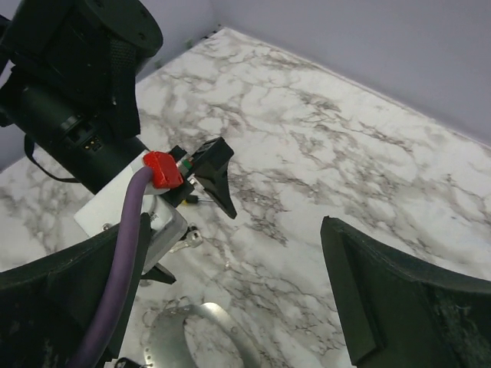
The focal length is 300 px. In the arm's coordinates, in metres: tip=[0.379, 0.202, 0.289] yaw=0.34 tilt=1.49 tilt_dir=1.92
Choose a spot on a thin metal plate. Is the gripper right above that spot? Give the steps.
Thin metal plate: pixel (167, 350)
Where the gripper would land: (281, 328)
Gap right in the picture ≈ -0.147 m
Gap up in the picture ≈ -0.021 m
Picture right, in the arm's axes = (cos(yaw), sin(yaw)) = (cos(0.34), sin(0.34)) = (0.943, 0.333)
Picture up, in the arm's axes = (-sin(yaw), cos(yaw)) = (-0.333, 0.943)
Move = gap right × picture right + gap up × picture up = -0.147 × (0.943, 0.333) + (-0.021) × (-0.333, 0.943) = (-0.132, -0.069) m
New position = tip + move = (0.379, 0.202) + (-0.132, -0.069) = (0.247, 0.133) m
Length of the move = √((-0.132)² + (-0.069)²) = 0.149 m
Lined up (within 0.02 m)? 0.149 ≥ 0.02, so no
